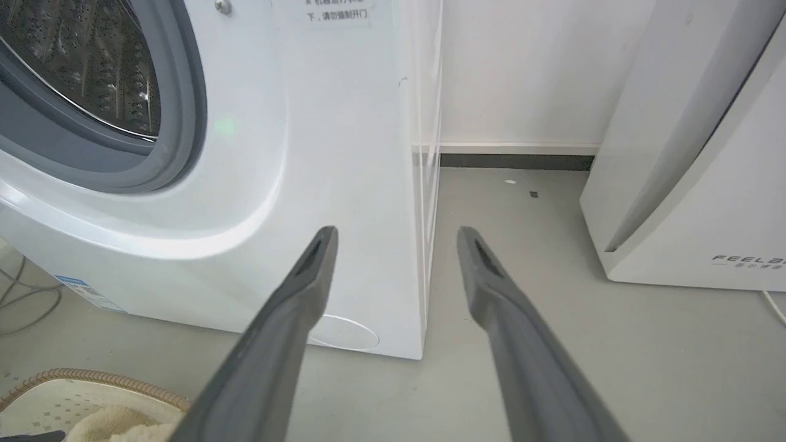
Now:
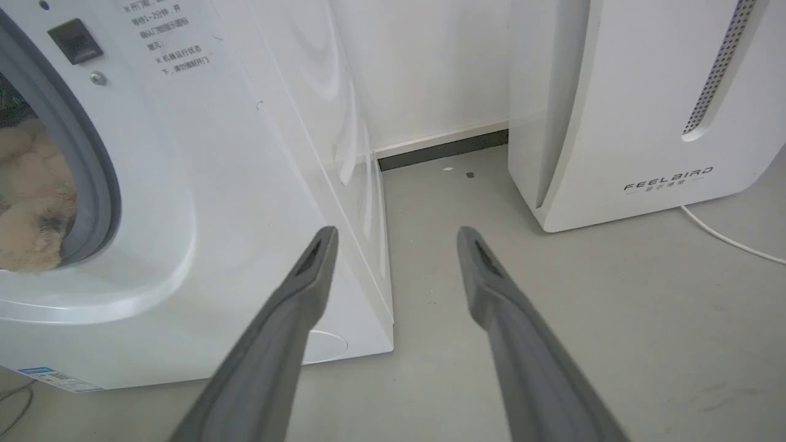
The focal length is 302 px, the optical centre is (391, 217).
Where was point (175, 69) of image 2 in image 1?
[324, 16]
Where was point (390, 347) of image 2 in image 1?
[420, 356]
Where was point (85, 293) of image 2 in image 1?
[138, 223]
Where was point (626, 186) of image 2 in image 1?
[717, 256]
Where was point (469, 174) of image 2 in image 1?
[533, 193]
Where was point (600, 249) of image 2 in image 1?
[664, 313]
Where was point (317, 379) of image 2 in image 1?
[340, 366]
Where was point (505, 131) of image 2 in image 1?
[587, 157]
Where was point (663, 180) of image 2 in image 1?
[758, 260]
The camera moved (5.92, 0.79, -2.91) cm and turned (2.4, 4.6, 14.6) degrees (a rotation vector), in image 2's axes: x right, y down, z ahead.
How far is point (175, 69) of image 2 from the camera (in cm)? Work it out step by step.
In image 1: (324, 16)
Lens distortion: small
With the camera's turn undone = (324, 16) rotated by (-2.4, -4.6, -14.6) degrees = (253, 55)
Shift in x = 253 - 175 = 78 px
Pixels from centre = 253 - 391 = -138 px
Depth = (focal length * move right - pixels from centre * move ahead) / shift = (302 * 5.92 - (-138) * (-2.91)) / 78 = (1787.84 - 401.58) / 78 = 1386.26 / 78 = 17.8 cm
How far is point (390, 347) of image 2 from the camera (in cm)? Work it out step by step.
In image 1: (420, 356)
Lens distortion: small
With the camera's turn undone = (420, 356) rotated by (-2.4, -4.6, -14.6) degrees = (432, 361)
Shift in x = 432 - 390 = 42 px
Pixels from centre = 432 - 391 = 41 px
Depth = (focal length * move right - pixels from centre * move ahead) / shift = (302 * 5.92 - 41 * (-2.91)) / 42 = (1787.84 - (-119.31)) / 42 = 1907.15 / 42 = 45.4 cm
